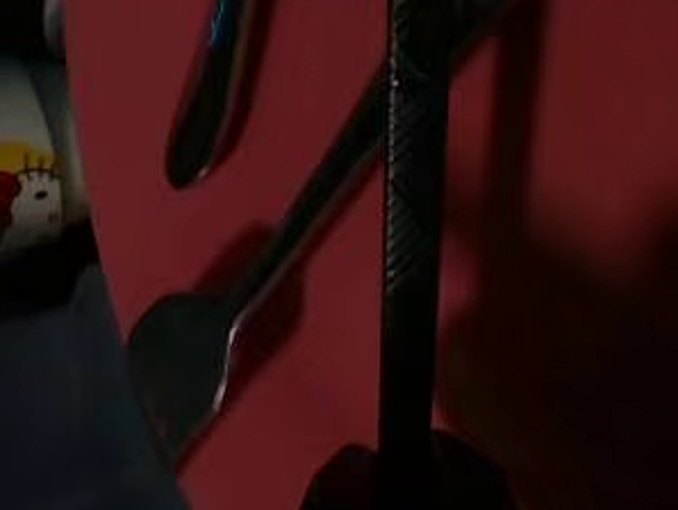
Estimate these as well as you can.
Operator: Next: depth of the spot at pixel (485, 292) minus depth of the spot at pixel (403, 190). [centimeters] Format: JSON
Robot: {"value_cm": 2.9}
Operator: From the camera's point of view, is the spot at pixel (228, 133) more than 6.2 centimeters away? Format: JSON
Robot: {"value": true}
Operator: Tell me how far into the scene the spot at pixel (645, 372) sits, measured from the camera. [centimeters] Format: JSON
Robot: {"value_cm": 9.8}
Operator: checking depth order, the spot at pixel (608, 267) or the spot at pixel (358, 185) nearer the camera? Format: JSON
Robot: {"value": "spot at pixel (608, 267)"}
